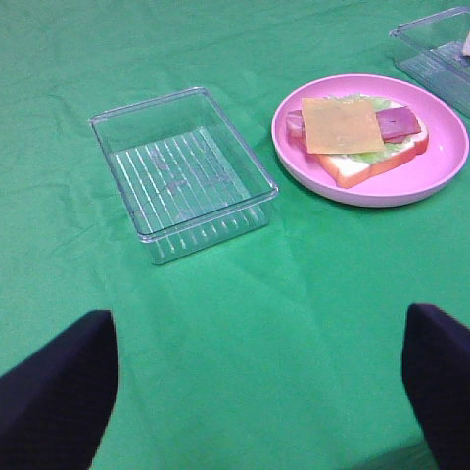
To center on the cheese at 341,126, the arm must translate right.
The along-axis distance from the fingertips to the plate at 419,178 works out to 39 centimeters.
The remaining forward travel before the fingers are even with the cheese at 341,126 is 42 centimeters.
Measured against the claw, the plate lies right.
